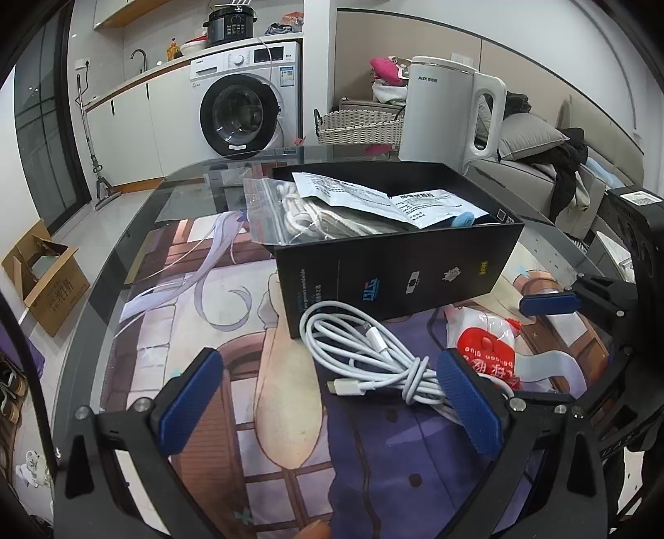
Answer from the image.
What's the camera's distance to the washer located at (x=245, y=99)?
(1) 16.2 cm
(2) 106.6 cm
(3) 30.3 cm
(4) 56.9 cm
2
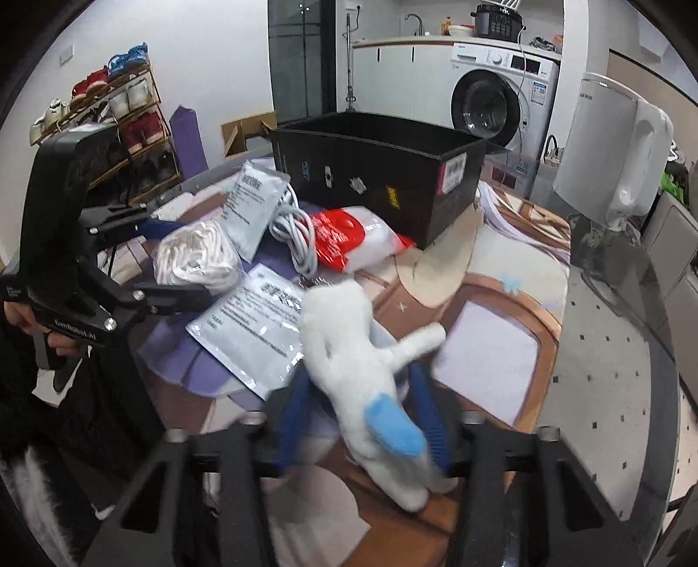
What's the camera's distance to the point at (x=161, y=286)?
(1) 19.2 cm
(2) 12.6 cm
2
